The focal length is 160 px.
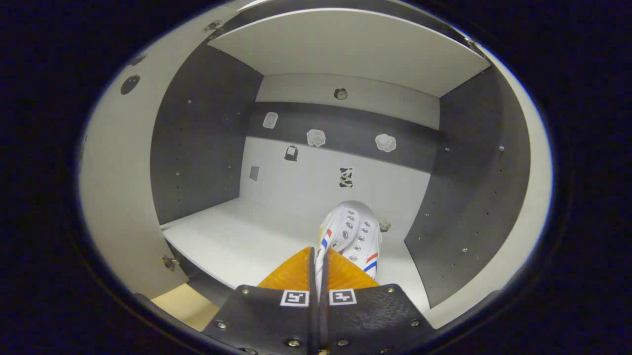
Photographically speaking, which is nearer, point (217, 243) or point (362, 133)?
point (217, 243)

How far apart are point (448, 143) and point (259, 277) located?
0.43 meters

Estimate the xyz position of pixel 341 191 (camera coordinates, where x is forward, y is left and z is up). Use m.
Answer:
(0.380, -0.060, -0.028)

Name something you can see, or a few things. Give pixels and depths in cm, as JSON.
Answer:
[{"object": "white sneaker", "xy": [352, 235], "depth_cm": 15.4}]

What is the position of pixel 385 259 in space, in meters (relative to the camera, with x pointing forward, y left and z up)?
(0.273, -0.146, -0.188)

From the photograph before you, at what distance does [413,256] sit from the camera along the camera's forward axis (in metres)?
0.26

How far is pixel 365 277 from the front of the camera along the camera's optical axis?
86mm

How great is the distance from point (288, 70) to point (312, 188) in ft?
1.24

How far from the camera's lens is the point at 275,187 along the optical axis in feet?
1.39

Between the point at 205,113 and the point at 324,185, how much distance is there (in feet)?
1.10

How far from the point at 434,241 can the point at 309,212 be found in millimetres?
309

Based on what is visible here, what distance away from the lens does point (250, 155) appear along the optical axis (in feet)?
1.39

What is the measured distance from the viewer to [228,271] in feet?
0.55

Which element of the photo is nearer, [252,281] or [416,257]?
[252,281]

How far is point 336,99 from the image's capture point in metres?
0.34

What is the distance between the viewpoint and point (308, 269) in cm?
10.0

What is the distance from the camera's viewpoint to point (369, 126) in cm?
33.6

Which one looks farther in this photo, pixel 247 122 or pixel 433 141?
pixel 247 122
